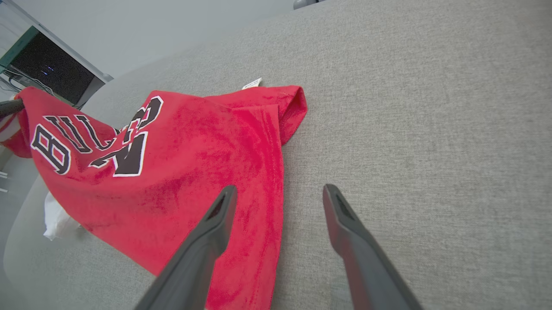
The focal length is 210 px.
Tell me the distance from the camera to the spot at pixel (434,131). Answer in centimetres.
About 14.1 cm.
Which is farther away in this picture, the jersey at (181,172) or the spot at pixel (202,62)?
The spot at pixel (202,62), I'd say.
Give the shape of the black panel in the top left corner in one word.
Rectangular
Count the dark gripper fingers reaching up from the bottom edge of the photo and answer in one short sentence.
There are two gripper fingers.
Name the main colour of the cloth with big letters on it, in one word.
Red
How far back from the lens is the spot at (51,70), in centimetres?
Estimated at 130.1 cm.
